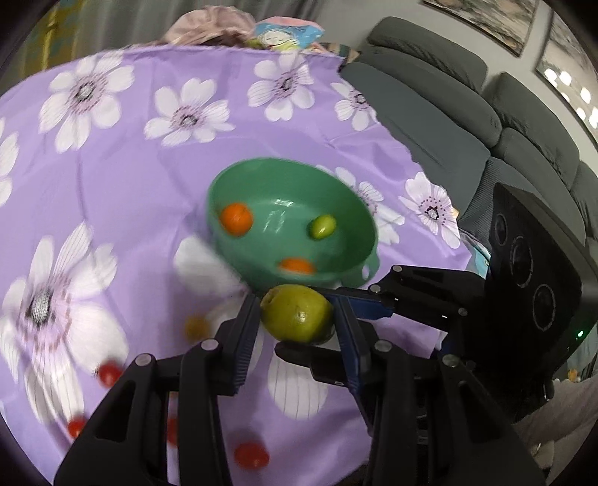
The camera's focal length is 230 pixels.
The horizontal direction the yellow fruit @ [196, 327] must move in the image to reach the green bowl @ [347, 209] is right.
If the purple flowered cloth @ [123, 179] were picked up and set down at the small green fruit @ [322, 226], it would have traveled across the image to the right.
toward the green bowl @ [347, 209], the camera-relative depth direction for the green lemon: farther
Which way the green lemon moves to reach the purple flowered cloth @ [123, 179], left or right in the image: left.
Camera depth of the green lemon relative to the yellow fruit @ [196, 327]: closer.
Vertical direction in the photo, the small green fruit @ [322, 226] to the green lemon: down.
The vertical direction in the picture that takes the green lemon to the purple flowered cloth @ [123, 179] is up.
